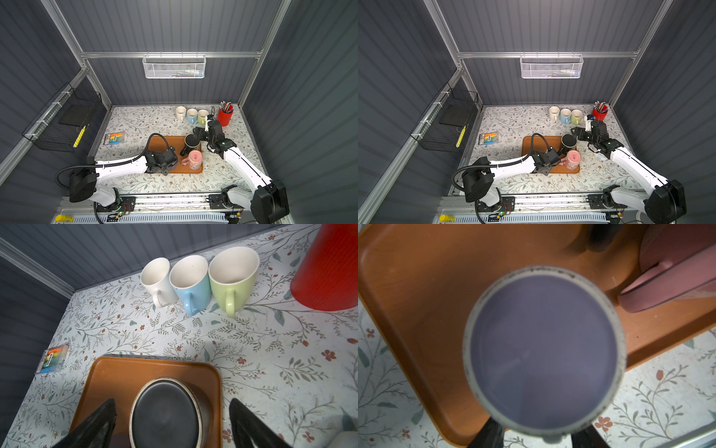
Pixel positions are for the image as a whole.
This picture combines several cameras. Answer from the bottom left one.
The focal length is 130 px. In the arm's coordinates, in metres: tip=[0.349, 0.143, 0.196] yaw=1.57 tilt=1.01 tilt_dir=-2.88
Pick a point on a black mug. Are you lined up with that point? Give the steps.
Black mug: at (166, 414)
Spot straight below the gripper: (193, 404)
Gap right in the picture ~ -0.037 m
Gap up in the picture ~ -0.009 m
Picture right, in the arm's axes = (cos(yaw), sin(yaw)) = (cos(1.57), sin(1.57)) = (0.001, 1.000)
Picture up, in the arm's axes = (-sin(yaw), cos(yaw)) = (-1.000, 0.001)
Move = gap right * picture right + gap up * picture up = -0.037 * (0.001, 1.000) + (-0.009) * (-1.000, 0.001) = (0.009, -0.037) m
New position = tip + move = (0.349, 0.143) + (0.009, -0.037) = (0.358, 0.106) m
Length of the move = sqrt(0.009**2 + (-0.037)**2) = 0.038 m
Lined up (within 0.02 m)? 0.038 >= 0.02, so no
